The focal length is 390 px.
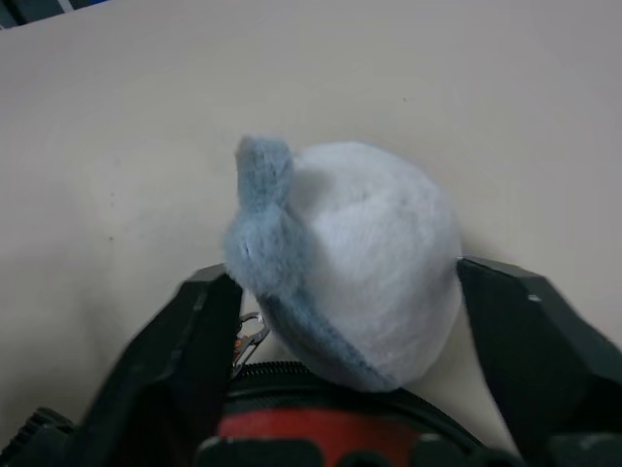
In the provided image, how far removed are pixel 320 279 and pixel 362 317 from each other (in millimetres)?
14

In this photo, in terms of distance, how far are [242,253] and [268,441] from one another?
0.032m

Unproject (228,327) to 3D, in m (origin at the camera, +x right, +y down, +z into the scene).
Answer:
(-0.017, 0.021, 0.085)

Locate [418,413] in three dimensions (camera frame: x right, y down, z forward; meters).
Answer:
(0.031, 0.050, 0.106)

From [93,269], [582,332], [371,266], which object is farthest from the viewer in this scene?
[93,269]

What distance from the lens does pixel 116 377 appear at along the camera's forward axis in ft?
0.199

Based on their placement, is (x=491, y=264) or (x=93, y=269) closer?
(x=491, y=264)

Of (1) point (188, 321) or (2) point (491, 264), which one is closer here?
(1) point (188, 321)

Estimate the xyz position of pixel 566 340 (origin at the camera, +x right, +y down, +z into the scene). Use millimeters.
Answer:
(44, 18, 65)

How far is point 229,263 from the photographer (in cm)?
7.4

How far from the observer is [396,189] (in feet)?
0.326

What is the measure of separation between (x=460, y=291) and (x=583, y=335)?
4.2cm

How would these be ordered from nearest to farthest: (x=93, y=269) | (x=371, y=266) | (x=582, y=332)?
1. (x=582, y=332)
2. (x=371, y=266)
3. (x=93, y=269)

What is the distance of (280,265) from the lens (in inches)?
2.93

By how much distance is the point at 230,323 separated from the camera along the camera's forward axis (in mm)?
87

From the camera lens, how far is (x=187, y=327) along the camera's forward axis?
68 mm

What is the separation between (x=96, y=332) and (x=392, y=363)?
0.135m

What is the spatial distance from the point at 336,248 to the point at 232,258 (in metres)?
0.024

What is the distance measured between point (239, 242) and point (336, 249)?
2.4cm

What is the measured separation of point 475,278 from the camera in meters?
0.091

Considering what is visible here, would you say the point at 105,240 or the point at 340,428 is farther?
the point at 105,240

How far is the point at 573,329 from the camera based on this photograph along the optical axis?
0.067 metres

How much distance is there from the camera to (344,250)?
0.086 meters
